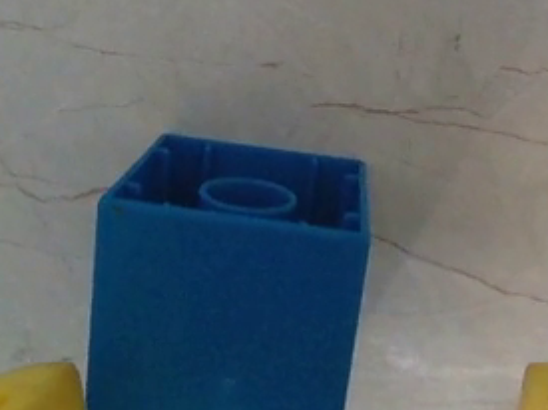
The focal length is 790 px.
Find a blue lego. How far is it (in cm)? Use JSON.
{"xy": [230, 245], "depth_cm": 8.8}
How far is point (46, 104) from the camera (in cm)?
12.0
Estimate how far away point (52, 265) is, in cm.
12.6
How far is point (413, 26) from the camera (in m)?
0.11
